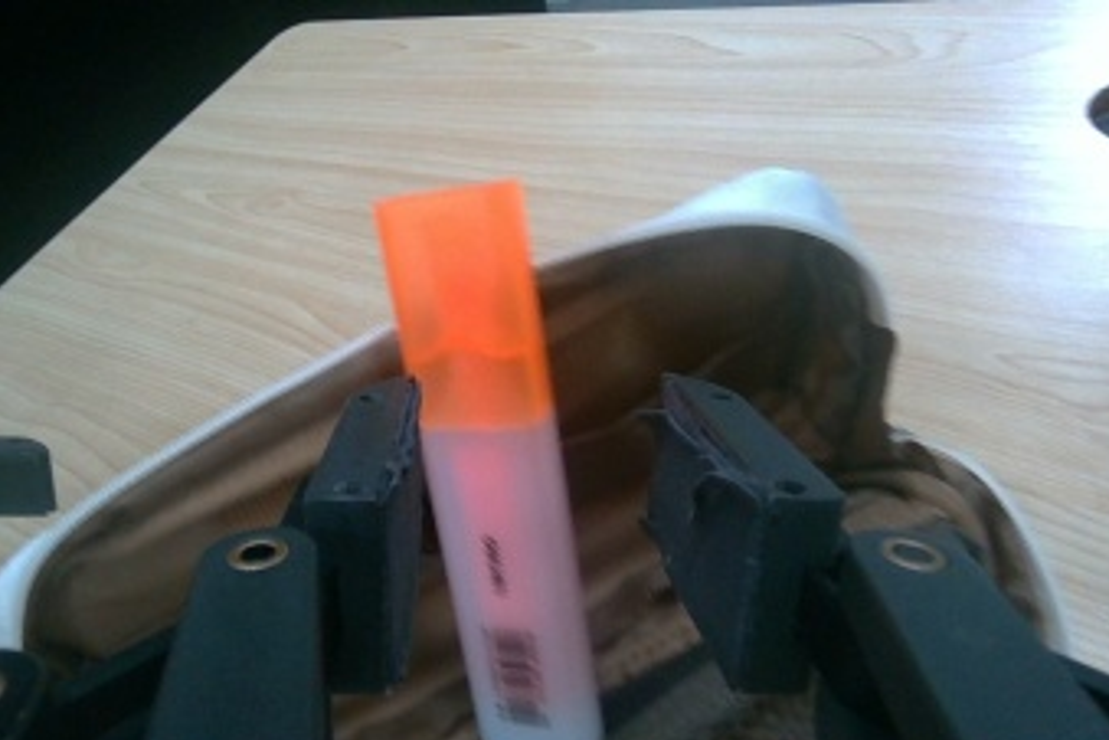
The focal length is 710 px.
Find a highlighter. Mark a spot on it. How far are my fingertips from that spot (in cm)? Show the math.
Where the fingertips would meet: at (532, 433), depth ≈ 11.2 cm
Highlighter: at (456, 247), depth ≈ 10.2 cm
Ahead = object depth − fingertip depth = 10.2 − 11.2 = -1.0 cm
Right of the fingertips ≈ -1.2 cm
Down from the fingertips ≈ -2.7 cm
Distance = √(ahead² + right² + down²) = √((-1.0)² + (-1.2)² + (-2.7)²) = 3.1 cm
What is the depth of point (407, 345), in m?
0.107
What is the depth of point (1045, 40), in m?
0.307
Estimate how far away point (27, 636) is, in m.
0.135
